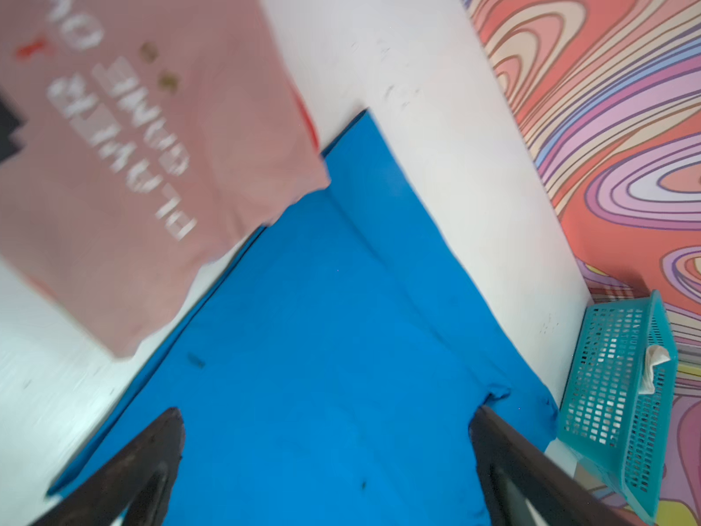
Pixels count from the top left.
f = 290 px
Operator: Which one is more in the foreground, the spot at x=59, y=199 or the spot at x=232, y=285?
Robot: The spot at x=59, y=199
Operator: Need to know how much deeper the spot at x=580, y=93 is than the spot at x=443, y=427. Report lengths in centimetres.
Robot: About 6 cm
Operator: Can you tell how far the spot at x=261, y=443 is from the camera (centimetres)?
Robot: About 25 cm
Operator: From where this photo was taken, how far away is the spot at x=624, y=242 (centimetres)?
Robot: About 62 cm
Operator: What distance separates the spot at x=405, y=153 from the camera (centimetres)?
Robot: About 36 cm
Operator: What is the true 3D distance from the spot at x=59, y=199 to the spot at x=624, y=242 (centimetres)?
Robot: About 83 cm
